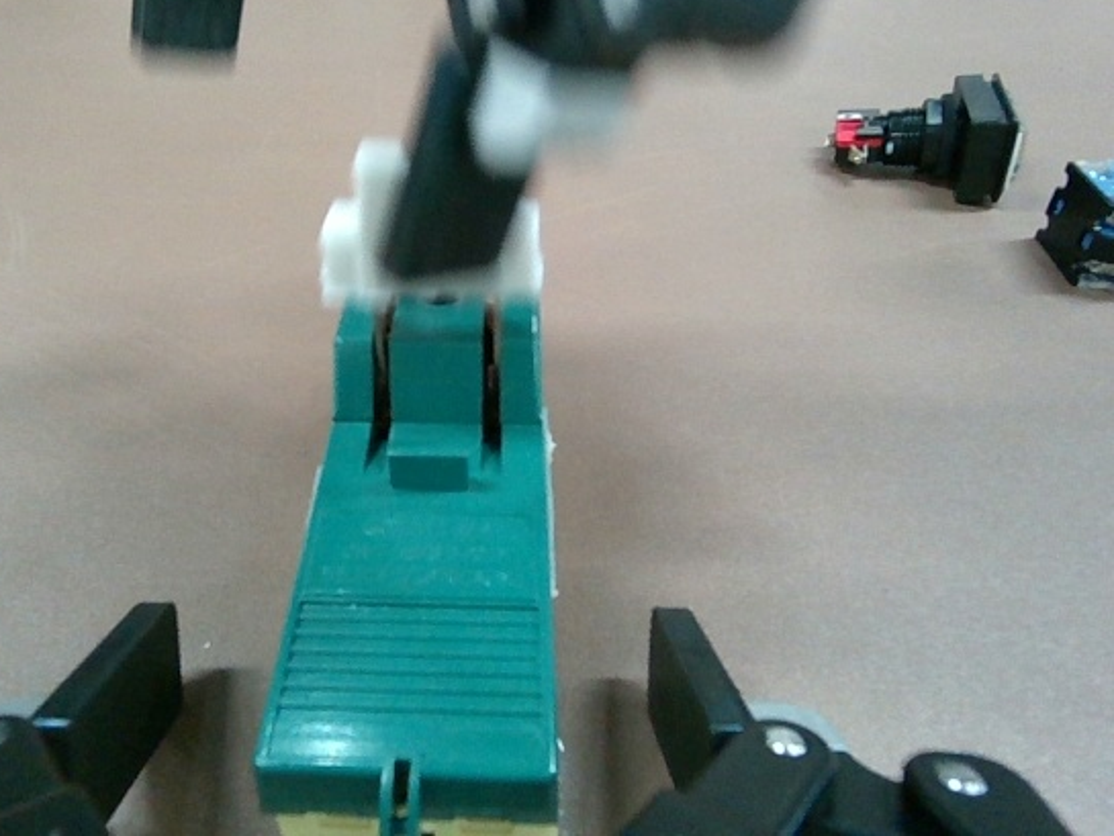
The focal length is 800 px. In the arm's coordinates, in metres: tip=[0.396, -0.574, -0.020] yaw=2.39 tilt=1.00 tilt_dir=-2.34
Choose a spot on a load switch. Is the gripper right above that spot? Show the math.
Load switch: at (420, 571)
Where the gripper would land: (416, 653)
Error right in the picture ≈ 0.002 m
Error up in the picture ≈ -0.011 m (as if seen from straight overhead; perspective puts the point's pixel above the landing spot)
Picture right, in the arm's axes = (cos(yaw), sin(yaw)) = (cos(2.39), sin(2.39)) = (-0.731, 0.683)
Picture up, in the arm's axes = (-sin(yaw), cos(yaw)) = (-0.683, -0.731)
Move = error right × picture right + error up × picture up = 0.002 × (-0.731, 0.683) + (-0.011) × (-0.683, -0.731) = (0.006, 0.009) m
New position = tip + move = (0.396, -0.574) + (0.006, 0.009) = (0.402, -0.565) m
Length of the move = √(0.006² + 0.009²) = 0.011 m
Lined up (within 0.02 m)? 0.011 < 0.02, so yes
